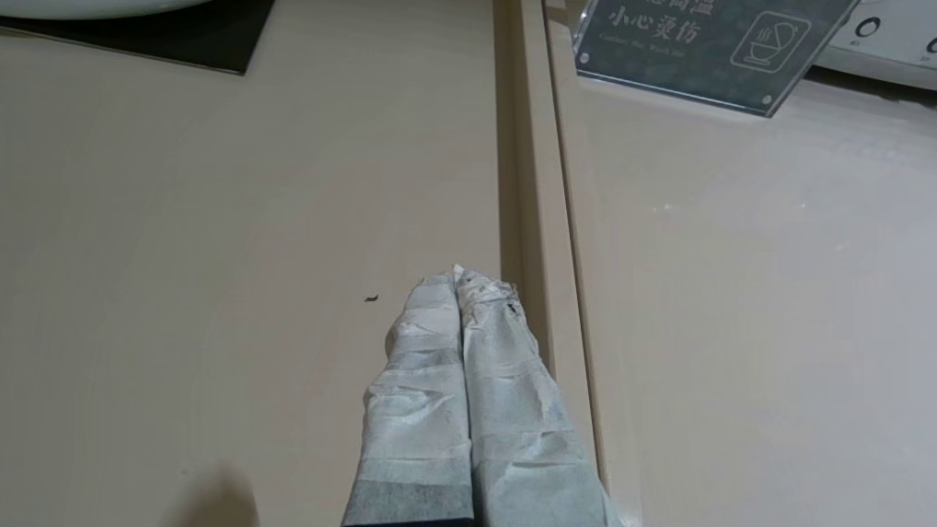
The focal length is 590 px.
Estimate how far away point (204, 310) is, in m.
0.261
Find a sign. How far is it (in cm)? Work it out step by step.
Pixel: (720, 44)
Endpoints: (575, 51), (821, 51)
Span in pixels = 821 - 575 = 246 px
True span ≈ 15.2 cm
Depth = focal length * true span / span in pixels = 590 * 15.2 / 246 = 36.5 cm
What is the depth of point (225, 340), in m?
0.254
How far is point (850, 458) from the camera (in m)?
0.266
